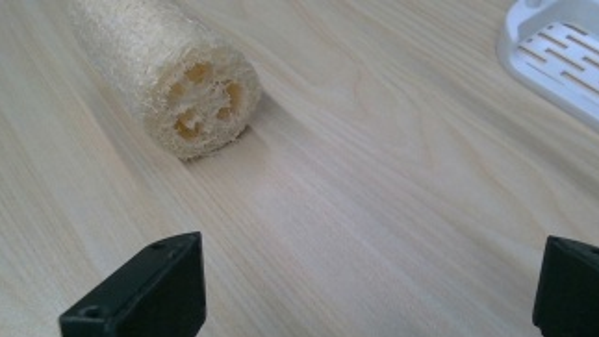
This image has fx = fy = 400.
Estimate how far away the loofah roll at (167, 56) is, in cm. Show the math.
Physical span ≈ 3.9 cm
Endpoints: (121, 96), (203, 26)
Span in pixels = √((203 - 121)² + (96 - 26)²) = 108 px
Depth = focal length × physical span / span in pixels = 400 × 3.9 / 108 = 14.4 cm
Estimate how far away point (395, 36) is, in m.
0.218
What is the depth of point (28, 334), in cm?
13.6
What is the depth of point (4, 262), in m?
0.150
